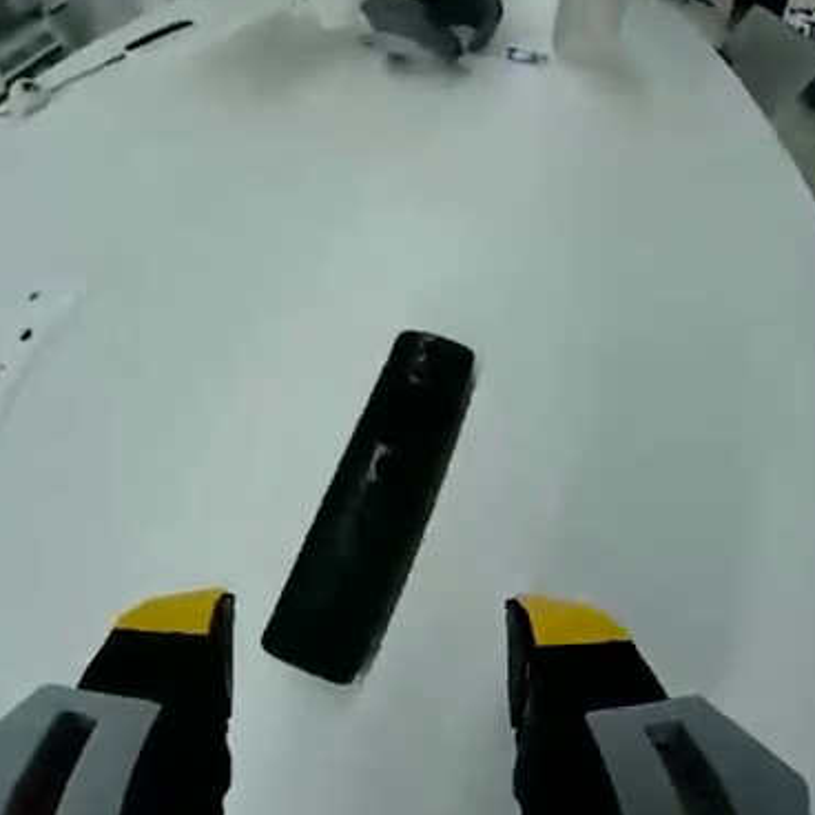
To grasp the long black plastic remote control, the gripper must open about 1.6 inches.
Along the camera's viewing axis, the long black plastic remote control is 6.4 inches out.
